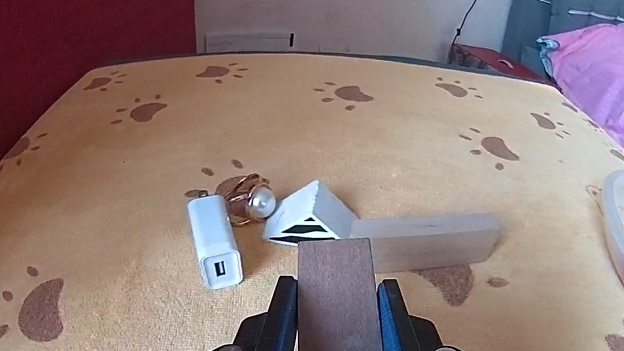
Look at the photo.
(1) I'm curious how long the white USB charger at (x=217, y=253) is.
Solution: approximately 5.1 centimetres
